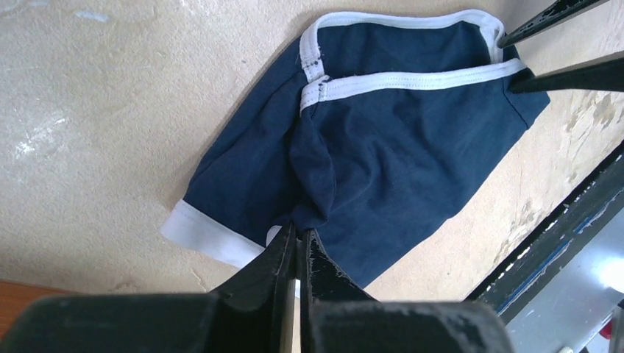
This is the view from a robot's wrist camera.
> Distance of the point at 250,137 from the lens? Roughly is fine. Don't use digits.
fourteen centimetres
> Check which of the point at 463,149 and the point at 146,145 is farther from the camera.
the point at 463,149
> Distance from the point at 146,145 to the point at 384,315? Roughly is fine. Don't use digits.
thirteen centimetres
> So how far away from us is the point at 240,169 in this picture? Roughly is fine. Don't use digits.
fourteen centimetres
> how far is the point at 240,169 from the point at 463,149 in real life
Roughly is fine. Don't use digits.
fourteen centimetres
